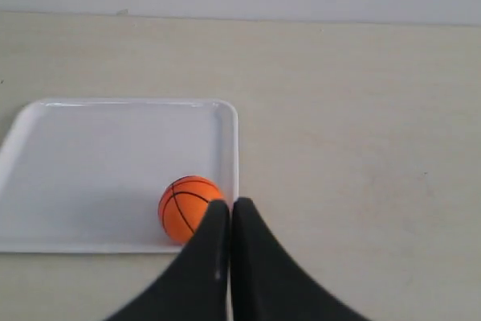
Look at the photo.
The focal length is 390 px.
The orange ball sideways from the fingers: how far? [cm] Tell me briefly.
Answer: I'd say 3.8 cm to the left.
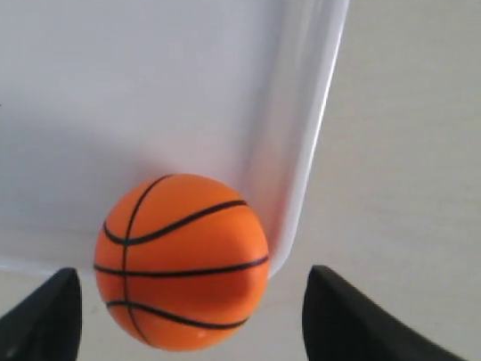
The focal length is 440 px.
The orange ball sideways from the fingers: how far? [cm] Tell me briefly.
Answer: I'd say 0.3 cm to the left.
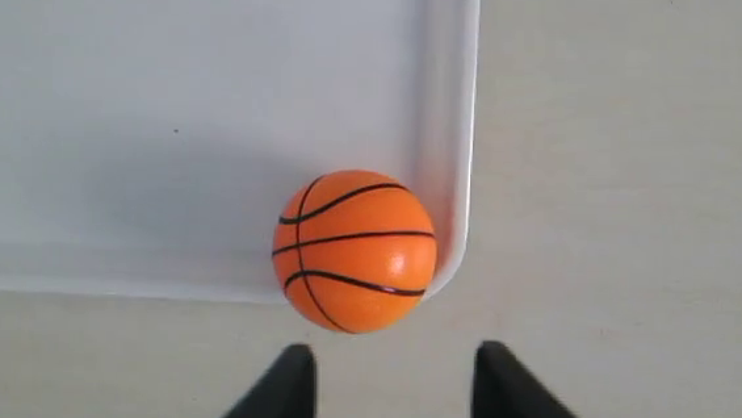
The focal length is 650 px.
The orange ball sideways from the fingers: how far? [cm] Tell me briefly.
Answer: I'd say 1.3 cm to the left.
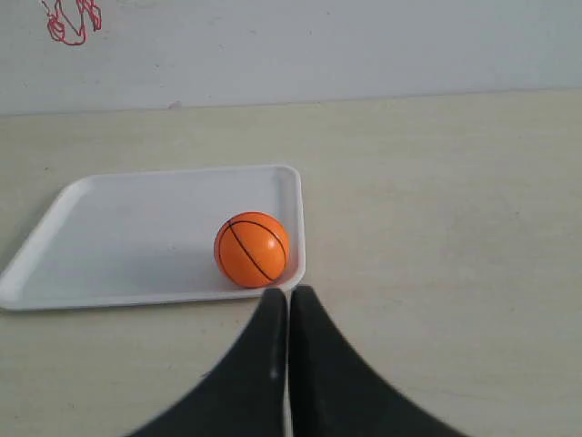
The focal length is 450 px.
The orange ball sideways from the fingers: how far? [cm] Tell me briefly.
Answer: I'd say 2.6 cm to the left.
